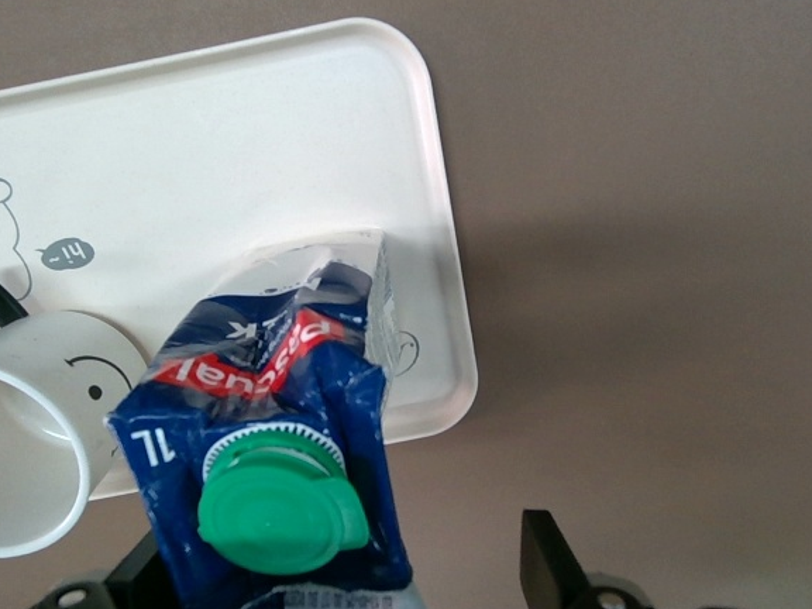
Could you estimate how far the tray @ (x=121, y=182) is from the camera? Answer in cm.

approximately 28 cm

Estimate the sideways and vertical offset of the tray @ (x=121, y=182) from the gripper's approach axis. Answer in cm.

left 13 cm, up 12 cm

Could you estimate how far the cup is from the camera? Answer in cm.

approximately 22 cm

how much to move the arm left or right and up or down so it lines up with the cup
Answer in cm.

left 14 cm, up 3 cm

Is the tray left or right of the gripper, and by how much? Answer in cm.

left 13 cm

